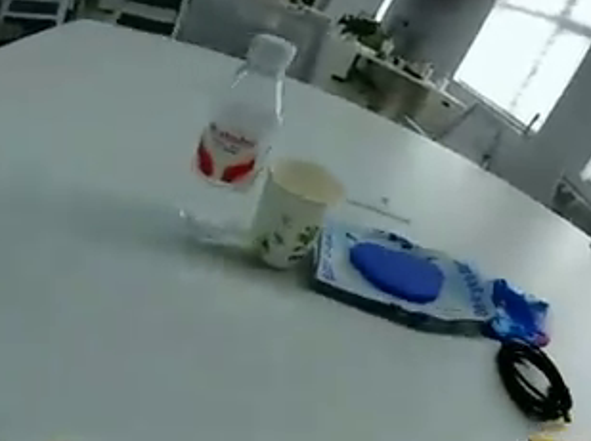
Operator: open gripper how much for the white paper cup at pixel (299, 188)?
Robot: 5.3 cm
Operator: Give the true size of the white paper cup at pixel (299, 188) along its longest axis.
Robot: 9.5 cm
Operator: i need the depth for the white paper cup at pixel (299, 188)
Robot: 32.0 cm
